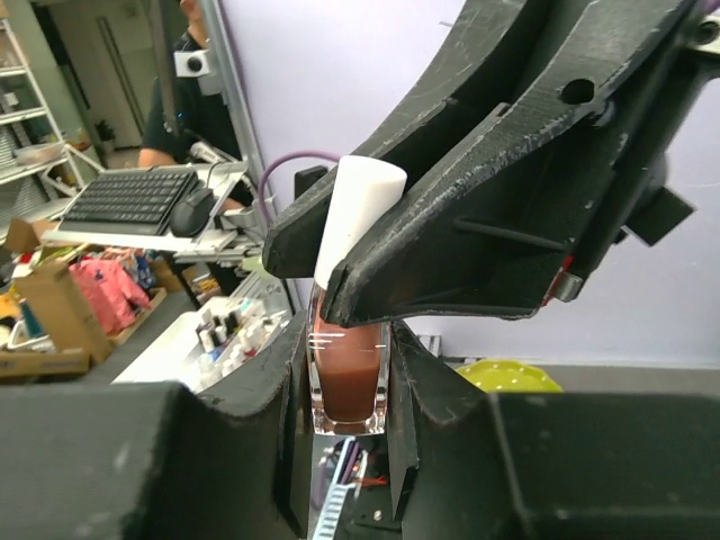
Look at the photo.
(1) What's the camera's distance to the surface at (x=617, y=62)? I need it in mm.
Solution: 106 millimeters
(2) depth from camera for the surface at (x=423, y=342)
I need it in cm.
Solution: 90 centimeters
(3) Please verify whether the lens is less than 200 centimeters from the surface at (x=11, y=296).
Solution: Nope
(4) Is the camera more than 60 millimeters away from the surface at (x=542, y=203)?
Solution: Yep
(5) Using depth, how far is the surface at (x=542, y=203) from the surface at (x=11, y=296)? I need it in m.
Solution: 3.72 meters
